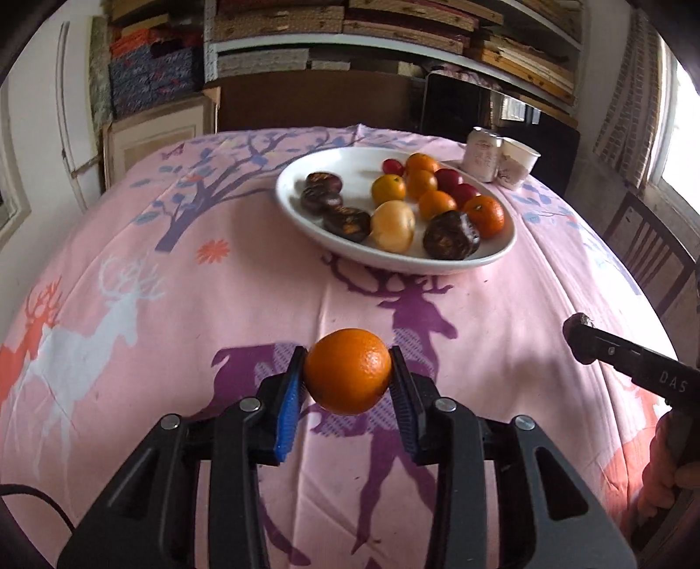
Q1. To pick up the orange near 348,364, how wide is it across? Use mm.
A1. 35 millimetres.

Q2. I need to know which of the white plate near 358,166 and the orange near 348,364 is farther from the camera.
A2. The white plate.

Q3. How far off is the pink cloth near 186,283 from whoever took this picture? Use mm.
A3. 190 millimetres.

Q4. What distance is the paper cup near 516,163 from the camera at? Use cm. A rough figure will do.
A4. 35 centimetres.

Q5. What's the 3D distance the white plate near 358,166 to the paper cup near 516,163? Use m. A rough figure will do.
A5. 0.28 metres.

